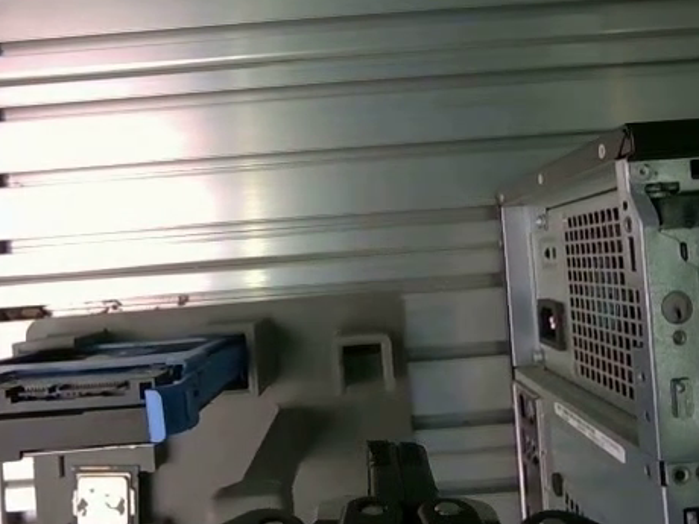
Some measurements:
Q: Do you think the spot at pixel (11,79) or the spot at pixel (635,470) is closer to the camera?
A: The spot at pixel (635,470)
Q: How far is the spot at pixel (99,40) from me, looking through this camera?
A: 0.356 metres
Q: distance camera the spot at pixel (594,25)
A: 0.353 metres
